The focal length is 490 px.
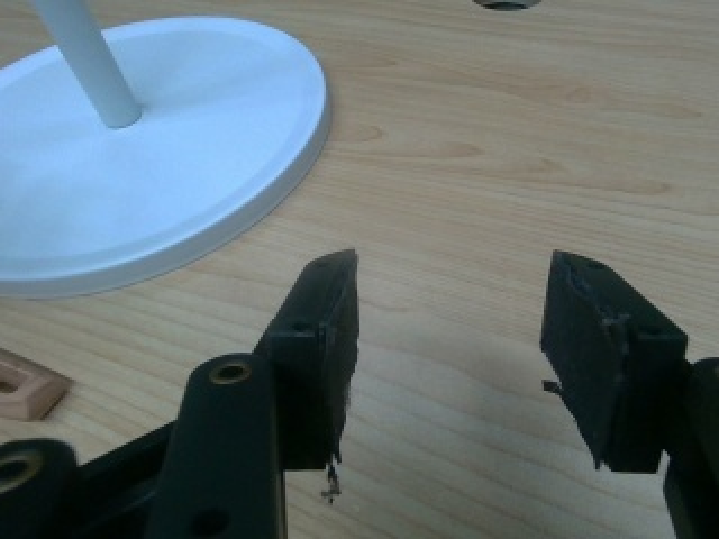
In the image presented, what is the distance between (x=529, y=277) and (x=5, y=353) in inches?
7.48

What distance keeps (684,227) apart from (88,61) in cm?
26.9

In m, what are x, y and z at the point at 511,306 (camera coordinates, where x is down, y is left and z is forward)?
(0.014, -0.056, 0.176)

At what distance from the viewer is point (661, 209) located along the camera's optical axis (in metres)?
0.192

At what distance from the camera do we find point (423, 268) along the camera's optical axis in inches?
7.52

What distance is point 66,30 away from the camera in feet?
0.727

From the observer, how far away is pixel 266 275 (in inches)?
7.85

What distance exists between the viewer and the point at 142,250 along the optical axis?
200 millimetres

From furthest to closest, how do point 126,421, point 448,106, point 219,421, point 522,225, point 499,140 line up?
1. point 448,106
2. point 499,140
3. point 522,225
4. point 126,421
5. point 219,421

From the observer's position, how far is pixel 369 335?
176mm

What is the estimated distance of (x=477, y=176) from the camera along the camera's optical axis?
8.59 inches

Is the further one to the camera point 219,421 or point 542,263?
point 542,263

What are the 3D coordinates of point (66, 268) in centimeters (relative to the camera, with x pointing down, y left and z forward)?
(0.0, 11.3, 20.0)

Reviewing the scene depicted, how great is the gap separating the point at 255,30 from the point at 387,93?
9.9 centimetres

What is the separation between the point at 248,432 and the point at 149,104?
0.252 m

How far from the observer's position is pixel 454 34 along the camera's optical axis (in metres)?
0.294

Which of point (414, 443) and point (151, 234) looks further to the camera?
point (151, 234)

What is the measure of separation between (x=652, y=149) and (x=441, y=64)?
125 mm

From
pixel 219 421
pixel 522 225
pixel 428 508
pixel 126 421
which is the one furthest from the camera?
pixel 522 225

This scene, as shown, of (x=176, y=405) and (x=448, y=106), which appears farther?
(x=448, y=106)

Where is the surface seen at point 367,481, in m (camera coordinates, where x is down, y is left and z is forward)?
(0.064, -0.003, 0.146)

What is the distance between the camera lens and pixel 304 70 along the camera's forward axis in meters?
0.267

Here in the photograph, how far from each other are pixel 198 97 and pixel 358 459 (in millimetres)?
206
